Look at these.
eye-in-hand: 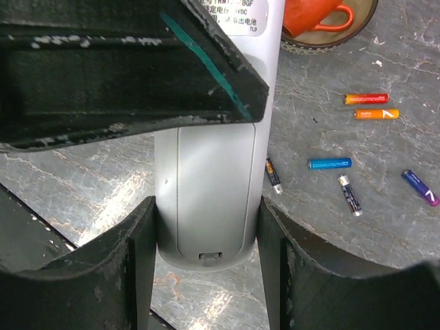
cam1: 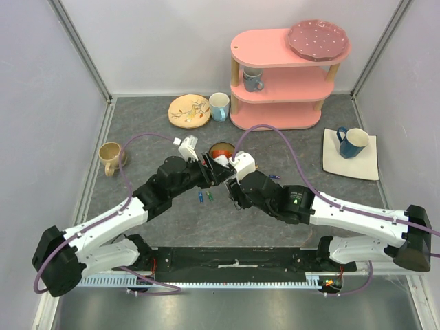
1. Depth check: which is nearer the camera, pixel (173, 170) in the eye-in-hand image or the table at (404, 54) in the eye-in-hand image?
Pixel (173, 170) in the eye-in-hand image
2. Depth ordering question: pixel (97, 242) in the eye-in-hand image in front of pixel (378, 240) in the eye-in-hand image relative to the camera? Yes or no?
Yes
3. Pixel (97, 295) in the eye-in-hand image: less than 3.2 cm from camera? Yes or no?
No
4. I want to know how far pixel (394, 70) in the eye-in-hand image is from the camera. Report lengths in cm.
Approximately 33.2 cm
